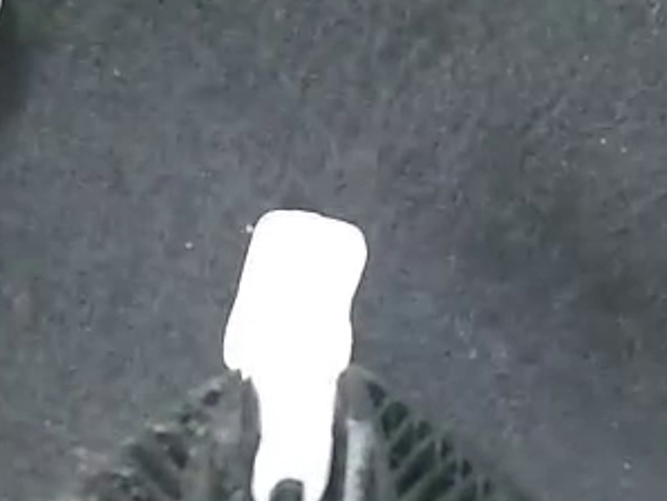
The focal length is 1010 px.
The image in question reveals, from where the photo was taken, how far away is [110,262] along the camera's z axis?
189mm

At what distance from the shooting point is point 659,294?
0.623 ft

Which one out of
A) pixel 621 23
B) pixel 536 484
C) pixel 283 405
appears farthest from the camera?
pixel 536 484

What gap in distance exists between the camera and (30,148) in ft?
0.604

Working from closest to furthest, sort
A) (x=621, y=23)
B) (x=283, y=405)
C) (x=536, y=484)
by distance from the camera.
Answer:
1. (x=283, y=405)
2. (x=621, y=23)
3. (x=536, y=484)

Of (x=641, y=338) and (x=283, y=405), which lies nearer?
(x=283, y=405)

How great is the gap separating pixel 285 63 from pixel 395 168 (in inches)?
1.07

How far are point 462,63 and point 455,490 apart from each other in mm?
95

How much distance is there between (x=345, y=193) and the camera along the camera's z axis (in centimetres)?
18.5

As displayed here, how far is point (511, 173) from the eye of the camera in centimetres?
18.4

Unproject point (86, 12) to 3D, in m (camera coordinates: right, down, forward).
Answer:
(-0.043, -0.041, 0.178)

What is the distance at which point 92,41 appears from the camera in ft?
0.588

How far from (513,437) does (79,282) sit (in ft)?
0.289

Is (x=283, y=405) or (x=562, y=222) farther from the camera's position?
(x=562, y=222)

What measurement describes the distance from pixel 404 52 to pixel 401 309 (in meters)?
0.048

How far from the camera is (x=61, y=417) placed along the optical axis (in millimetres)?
197

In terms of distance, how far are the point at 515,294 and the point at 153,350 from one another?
7.0 centimetres

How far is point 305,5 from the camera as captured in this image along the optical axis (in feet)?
0.581

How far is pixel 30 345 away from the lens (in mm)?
194

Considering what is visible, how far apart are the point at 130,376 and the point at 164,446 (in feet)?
0.277

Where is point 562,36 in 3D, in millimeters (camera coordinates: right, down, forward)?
(40, -38, 178)

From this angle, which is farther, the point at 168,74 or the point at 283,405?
the point at 168,74

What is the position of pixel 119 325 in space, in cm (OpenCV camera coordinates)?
(-4.0, 1.4, 19.2)
